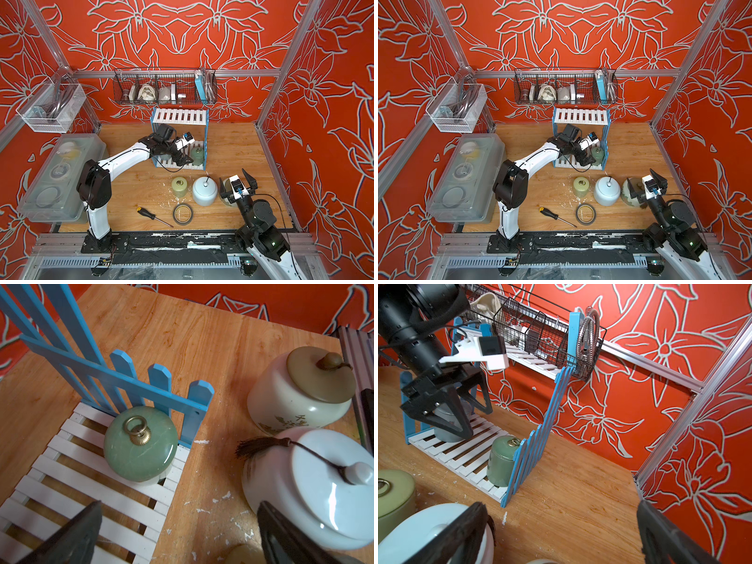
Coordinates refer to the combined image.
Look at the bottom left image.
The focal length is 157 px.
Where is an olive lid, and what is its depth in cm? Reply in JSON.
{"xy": [302, 385], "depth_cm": 21.7}
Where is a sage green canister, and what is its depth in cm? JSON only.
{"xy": [140, 444], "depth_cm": 16.1}
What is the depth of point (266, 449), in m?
0.200
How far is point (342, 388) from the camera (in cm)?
21.5
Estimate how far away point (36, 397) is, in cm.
29.9
